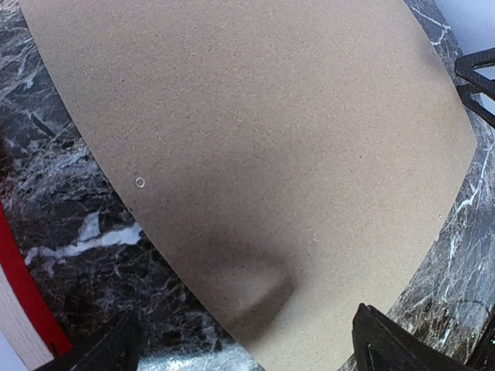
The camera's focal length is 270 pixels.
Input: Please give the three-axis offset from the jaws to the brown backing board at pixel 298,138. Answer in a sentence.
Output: Shift 2.5 cm to the right, 5.7 cm up and 6.3 cm forward.
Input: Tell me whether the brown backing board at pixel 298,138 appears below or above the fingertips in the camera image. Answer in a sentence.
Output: The brown backing board at pixel 298,138 appears above the fingertips in the camera image.
